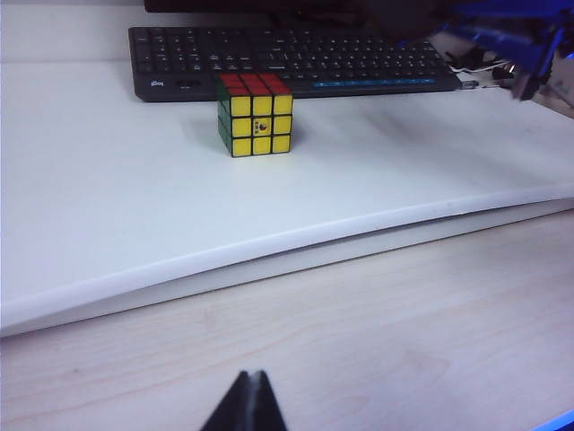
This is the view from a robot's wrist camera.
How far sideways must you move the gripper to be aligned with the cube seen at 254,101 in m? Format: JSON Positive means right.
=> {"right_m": -0.028}
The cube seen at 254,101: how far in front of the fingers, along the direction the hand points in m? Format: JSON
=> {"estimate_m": 0.289}
